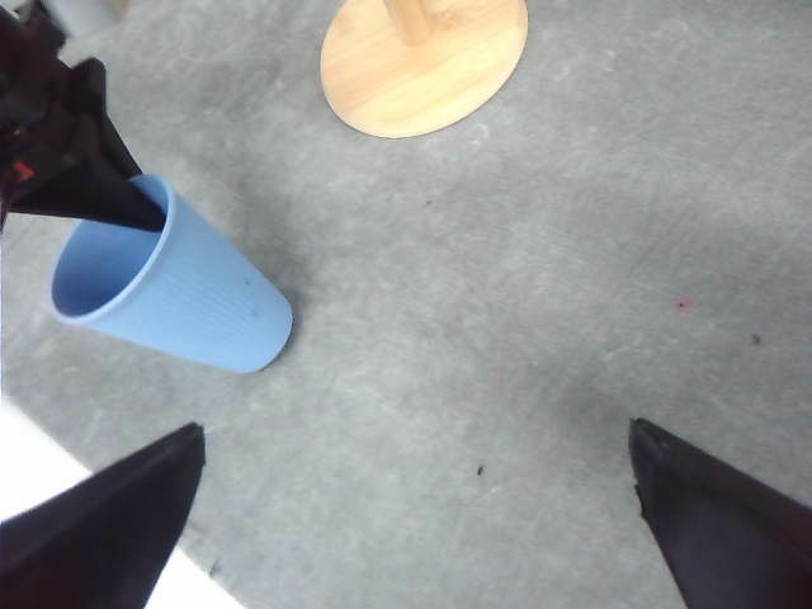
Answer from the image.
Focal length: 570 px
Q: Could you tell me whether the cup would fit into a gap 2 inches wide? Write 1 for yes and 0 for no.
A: 0
